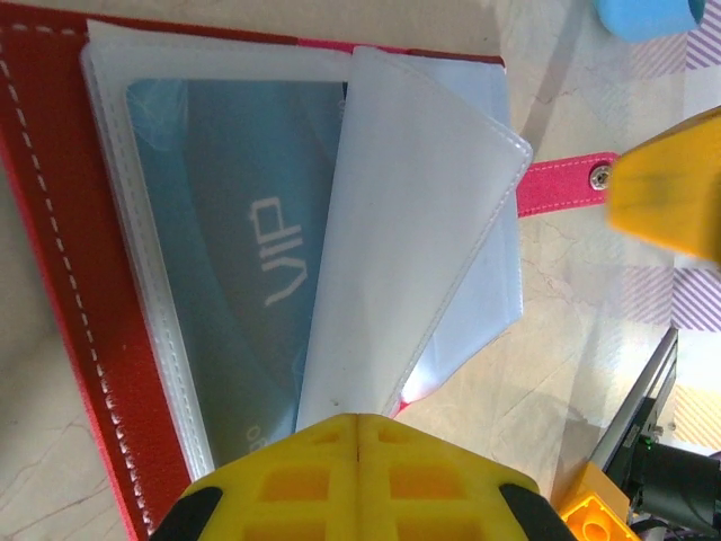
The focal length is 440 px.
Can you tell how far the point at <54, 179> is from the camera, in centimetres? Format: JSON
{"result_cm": 6.3}

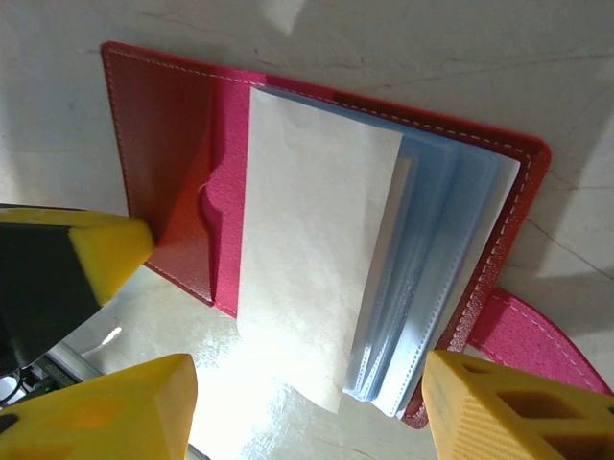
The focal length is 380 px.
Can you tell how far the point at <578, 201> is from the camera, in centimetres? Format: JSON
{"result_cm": 8.9}

